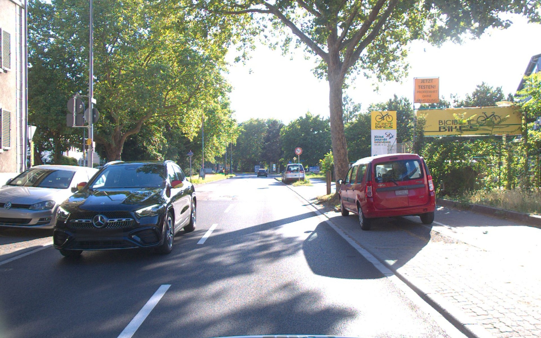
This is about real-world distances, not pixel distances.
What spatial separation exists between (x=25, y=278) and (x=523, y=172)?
16353 mm

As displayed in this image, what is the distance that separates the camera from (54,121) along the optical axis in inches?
1357

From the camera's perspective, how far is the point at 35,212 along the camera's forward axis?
9.66m

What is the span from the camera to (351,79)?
2133 centimetres

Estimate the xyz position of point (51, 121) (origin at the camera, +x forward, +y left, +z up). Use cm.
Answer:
(3400, 1673, 320)

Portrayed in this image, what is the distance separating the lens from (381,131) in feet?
106

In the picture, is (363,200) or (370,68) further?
(370,68)

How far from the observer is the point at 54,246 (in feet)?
29.1

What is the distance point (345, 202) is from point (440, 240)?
14.9 feet

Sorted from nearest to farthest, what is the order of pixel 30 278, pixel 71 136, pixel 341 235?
pixel 30 278, pixel 341 235, pixel 71 136

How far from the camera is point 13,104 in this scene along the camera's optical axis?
17.5 metres

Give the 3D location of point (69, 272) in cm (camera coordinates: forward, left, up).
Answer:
(668, 302, -148)

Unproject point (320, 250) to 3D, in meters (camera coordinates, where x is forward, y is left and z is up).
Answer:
(8.16, -0.82, -1.44)

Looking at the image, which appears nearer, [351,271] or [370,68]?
[351,271]

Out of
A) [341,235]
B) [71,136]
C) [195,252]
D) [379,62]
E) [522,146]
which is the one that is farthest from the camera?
[71,136]

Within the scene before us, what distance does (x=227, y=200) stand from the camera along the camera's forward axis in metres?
19.2

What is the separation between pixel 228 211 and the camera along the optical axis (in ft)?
48.7

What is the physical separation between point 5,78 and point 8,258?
11663 mm

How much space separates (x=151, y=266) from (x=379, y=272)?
3.39m

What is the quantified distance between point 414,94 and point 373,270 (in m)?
13.7

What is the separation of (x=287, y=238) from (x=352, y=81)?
14493 millimetres

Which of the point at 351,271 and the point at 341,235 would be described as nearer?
the point at 351,271

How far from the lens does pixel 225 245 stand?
331 inches
